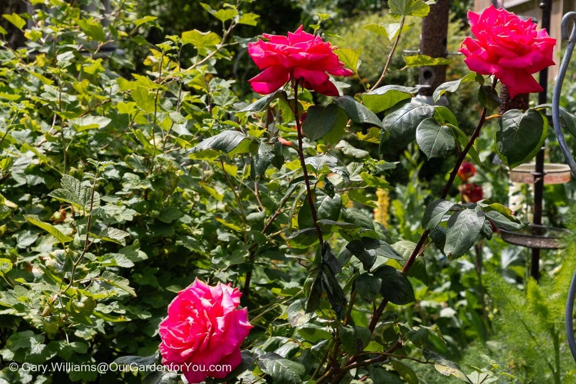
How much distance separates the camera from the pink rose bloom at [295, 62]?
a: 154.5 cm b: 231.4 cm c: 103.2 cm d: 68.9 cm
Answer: c
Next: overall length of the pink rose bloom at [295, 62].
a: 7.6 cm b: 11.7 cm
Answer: b
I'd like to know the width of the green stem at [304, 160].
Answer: 0.6 cm
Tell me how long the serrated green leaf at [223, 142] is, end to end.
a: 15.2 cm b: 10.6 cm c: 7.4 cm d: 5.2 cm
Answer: c
